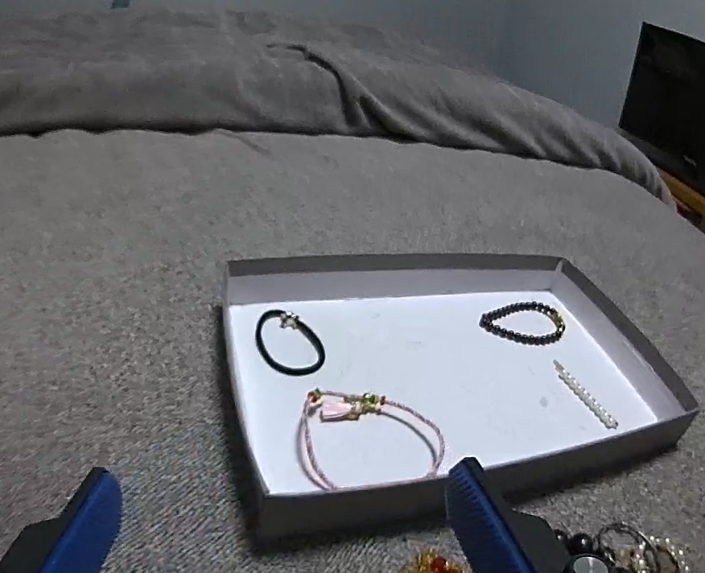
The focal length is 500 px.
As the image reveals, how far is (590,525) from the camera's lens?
227mm

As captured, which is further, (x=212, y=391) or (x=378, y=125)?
(x=378, y=125)

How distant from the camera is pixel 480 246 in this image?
487mm

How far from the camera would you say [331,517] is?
19.6 cm

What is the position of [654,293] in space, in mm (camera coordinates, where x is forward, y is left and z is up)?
(486, -343, 2)

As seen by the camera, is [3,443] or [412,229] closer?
[3,443]

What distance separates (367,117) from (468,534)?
2.378 ft

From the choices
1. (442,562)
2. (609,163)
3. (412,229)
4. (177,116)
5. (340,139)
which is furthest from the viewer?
(609,163)

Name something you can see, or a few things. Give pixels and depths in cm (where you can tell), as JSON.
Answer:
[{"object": "dark bead bracelet", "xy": [522, 325]}, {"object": "pearl hair pin", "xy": [583, 393], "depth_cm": 31.6}, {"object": "black hair tie", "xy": [290, 340]}, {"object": "shallow grey tray", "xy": [494, 489]}, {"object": "pink cord bracelet", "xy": [367, 446]}]

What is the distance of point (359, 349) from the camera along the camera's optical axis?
325mm

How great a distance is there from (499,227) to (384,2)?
210.1 cm

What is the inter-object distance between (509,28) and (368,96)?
2.14 metres

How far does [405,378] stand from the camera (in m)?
0.31

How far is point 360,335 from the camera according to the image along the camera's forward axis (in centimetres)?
33.6

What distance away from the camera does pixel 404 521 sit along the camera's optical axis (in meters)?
0.22

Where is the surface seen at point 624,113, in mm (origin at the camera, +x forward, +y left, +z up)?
(1624, -1056, 683)

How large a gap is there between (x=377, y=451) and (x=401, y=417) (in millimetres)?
31

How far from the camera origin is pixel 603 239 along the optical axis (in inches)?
23.20
